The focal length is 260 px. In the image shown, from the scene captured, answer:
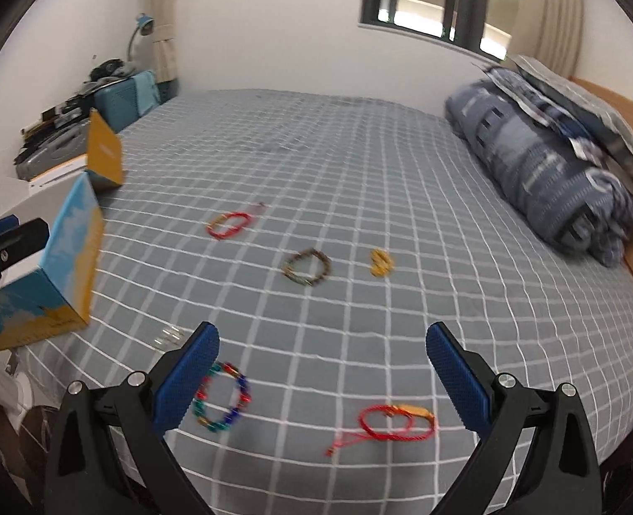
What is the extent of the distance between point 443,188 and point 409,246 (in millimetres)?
306

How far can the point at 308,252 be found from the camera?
355 millimetres

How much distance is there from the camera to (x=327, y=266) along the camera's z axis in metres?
0.34

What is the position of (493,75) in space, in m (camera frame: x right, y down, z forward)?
(0.660, -0.688, 0.608)

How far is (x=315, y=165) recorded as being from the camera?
23.76 inches

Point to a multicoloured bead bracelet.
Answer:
(222,397)

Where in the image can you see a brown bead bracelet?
(306, 267)

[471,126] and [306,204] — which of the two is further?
[471,126]

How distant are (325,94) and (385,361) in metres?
1.20

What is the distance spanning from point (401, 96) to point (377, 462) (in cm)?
129.5

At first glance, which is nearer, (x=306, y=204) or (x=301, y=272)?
(x=301, y=272)

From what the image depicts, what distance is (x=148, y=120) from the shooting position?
0.86m

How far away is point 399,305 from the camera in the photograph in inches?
12.03

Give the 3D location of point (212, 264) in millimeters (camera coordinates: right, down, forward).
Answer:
(-142, 10, 329)

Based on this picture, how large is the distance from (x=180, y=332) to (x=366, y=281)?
0.24m

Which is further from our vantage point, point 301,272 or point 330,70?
point 330,70

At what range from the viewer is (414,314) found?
0.974ft

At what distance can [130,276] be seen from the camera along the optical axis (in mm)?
297

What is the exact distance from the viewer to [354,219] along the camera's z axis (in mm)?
431
